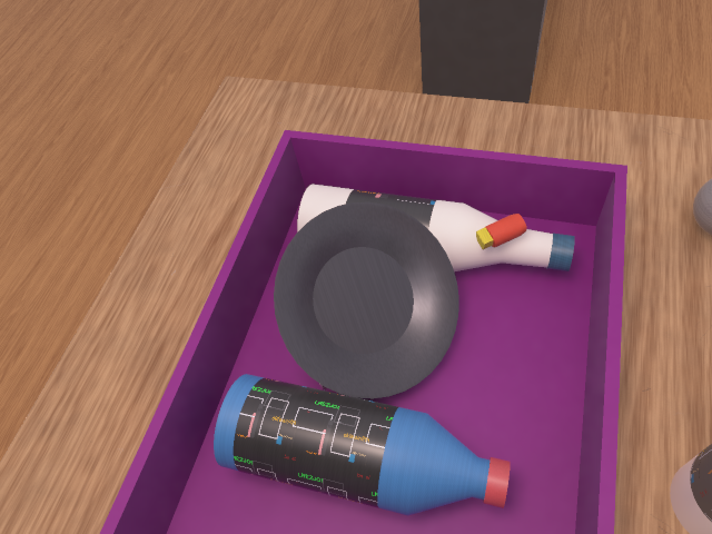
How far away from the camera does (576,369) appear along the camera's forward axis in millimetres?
460

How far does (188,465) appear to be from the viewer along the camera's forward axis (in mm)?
447

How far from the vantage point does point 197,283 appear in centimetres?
55.5

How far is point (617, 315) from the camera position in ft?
1.32

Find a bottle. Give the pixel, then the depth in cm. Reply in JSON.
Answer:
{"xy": [350, 448], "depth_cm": 38.0}

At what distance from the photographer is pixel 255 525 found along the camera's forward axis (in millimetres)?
426

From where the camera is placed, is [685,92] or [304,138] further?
[685,92]

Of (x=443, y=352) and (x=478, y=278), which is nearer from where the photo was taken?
(x=443, y=352)

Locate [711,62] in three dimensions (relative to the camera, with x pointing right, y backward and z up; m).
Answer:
(1.048, -1.720, 0.602)

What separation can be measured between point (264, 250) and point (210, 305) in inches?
3.56

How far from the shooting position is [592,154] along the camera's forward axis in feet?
1.91

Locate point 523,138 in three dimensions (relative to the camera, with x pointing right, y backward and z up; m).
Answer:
(0.173, -0.605, 0.133)

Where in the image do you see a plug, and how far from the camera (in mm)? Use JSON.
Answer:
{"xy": [501, 231], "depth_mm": 462}

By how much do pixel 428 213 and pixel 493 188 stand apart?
0.256 ft

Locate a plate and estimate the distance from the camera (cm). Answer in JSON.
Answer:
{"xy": [366, 299], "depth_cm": 46.2}

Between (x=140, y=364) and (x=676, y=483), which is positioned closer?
(x=676, y=483)

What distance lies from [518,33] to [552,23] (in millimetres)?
484

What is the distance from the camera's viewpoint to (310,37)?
6.662 feet

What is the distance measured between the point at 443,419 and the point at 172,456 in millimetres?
203

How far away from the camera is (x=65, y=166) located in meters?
1.82
